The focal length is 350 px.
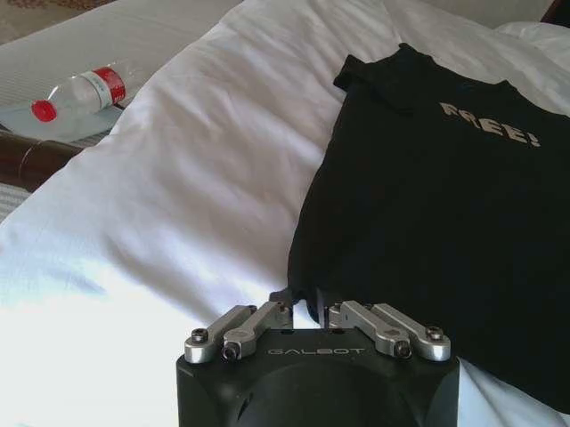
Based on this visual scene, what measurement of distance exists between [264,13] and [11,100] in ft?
1.686

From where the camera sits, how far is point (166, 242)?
0.234m

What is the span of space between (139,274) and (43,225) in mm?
76

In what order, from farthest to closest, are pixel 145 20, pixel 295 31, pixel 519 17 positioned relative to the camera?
1. pixel 519 17
2. pixel 145 20
3. pixel 295 31

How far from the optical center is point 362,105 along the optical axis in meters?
0.448

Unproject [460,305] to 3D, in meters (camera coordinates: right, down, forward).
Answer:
(0.139, 0.070, 0.280)

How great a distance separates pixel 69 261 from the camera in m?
0.213

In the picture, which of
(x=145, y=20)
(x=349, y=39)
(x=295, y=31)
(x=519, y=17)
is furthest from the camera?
(x=519, y=17)

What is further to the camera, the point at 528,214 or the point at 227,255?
the point at 528,214

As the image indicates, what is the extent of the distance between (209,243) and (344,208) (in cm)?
12.6

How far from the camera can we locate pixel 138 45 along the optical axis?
90.1 cm

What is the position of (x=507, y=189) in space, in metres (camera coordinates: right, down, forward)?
(0.251, -0.033, 0.396)

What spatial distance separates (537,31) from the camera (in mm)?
1441

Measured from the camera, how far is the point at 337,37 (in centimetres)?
73.6

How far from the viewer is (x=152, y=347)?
0.203 meters

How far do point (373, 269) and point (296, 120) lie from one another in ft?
0.689

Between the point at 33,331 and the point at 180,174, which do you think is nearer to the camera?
the point at 33,331

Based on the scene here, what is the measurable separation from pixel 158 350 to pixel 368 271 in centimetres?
15.9

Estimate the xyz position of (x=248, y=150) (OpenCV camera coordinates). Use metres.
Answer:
(-0.036, -0.063, 0.325)

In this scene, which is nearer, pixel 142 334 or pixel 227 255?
pixel 142 334

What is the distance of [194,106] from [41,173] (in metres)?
0.152

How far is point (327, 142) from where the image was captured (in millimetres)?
384

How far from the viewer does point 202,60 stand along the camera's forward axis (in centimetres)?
44.4
